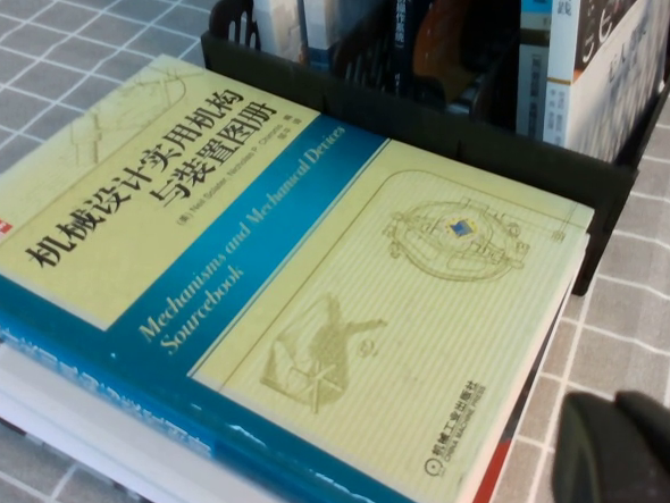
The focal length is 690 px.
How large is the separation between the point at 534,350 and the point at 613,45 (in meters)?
0.19

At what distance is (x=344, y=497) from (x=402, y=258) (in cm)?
11.4

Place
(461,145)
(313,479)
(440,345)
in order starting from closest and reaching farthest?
1. (313,479)
2. (440,345)
3. (461,145)

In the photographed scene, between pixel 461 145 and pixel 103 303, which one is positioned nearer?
pixel 103 303

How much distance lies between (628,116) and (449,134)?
0.17 meters

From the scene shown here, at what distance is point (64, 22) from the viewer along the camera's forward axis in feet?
1.86

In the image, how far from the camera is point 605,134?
417 mm

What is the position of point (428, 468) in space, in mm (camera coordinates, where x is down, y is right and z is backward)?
(80, 34, -254)

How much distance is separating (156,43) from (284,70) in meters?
0.20

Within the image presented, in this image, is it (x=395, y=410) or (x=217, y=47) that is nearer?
(x=395, y=410)

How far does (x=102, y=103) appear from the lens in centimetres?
39.5

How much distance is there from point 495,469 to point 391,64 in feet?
0.84

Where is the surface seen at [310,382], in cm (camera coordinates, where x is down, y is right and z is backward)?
(5.2, -1.0, -27.5)

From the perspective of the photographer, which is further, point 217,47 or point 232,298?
point 217,47

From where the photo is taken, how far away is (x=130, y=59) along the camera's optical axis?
0.54 m

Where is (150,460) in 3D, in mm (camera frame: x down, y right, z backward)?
(83, -73, -275)

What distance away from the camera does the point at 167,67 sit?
0.42m

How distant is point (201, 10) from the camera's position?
58.0 cm

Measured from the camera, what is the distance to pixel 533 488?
0.32 metres

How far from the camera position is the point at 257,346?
286 millimetres

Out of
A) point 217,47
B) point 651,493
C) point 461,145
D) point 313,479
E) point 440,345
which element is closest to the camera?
point 651,493

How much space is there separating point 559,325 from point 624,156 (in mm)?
147

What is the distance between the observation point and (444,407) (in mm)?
269
